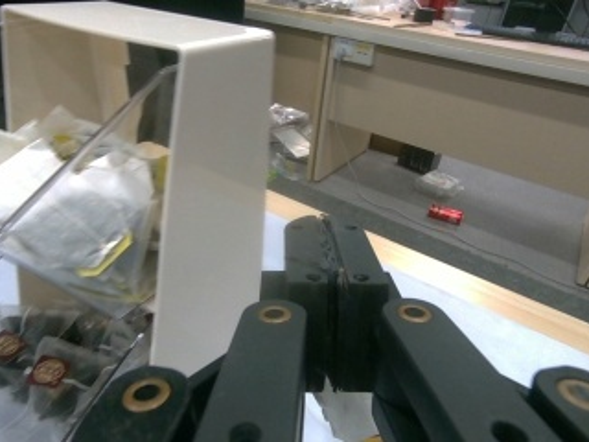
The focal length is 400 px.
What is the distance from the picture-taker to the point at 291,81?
1.751 meters

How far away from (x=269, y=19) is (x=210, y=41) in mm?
1677

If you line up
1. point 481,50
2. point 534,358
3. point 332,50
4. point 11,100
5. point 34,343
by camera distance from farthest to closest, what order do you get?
1. point 332,50
2. point 481,50
3. point 534,358
4. point 34,343
5. point 11,100

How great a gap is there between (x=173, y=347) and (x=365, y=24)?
1498 mm

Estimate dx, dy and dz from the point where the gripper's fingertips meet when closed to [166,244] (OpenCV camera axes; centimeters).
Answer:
(-6.6, 0.4, 7.4)

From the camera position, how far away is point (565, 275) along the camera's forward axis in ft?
5.026

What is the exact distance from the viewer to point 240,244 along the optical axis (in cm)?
24.7

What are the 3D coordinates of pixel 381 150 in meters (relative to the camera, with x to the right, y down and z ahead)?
(0.489, -0.398, 2.266)

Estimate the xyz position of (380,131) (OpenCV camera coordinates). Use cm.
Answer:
(34.7, -36.3, 164.0)

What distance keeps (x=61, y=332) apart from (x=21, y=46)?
180 mm

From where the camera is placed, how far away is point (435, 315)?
0.231ft

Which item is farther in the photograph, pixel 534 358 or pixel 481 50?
pixel 481 50

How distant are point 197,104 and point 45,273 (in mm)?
94

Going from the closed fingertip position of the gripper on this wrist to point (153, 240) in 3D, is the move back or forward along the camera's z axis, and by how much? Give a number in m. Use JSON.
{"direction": "forward", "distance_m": 0.084}

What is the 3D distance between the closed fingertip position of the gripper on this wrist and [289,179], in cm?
182.0

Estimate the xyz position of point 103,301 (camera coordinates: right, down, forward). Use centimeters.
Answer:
(-8.8, 3.7, 18.1)

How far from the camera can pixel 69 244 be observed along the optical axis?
162mm

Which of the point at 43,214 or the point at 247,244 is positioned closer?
the point at 43,214

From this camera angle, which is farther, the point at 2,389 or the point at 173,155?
the point at 2,389

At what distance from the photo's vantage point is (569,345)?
15.93 inches

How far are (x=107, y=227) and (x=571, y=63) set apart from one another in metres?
1.456

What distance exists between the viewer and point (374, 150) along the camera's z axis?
7.522ft

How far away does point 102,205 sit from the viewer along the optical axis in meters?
0.174

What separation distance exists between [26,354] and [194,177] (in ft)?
0.551

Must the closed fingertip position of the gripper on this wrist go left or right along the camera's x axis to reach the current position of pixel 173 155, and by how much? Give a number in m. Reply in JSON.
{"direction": "left", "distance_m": 0.057}

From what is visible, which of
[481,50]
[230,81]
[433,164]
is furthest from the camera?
[433,164]

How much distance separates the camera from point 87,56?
0.253m
